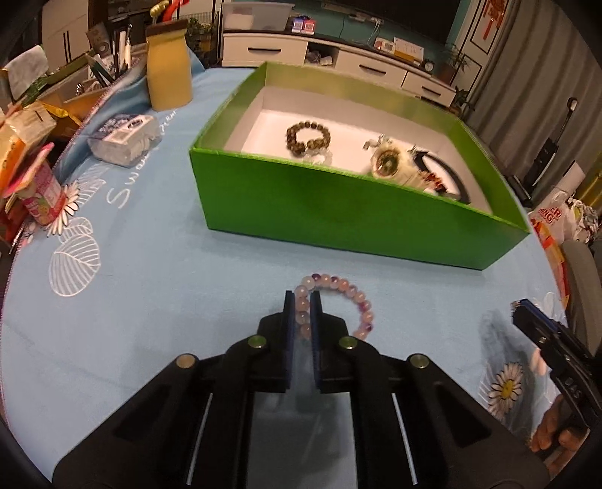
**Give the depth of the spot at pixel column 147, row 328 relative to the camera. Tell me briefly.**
About 4.6in.

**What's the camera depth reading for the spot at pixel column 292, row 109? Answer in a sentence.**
I'd say 10.7in.

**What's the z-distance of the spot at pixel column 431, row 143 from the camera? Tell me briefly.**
Depth: 11.2in.

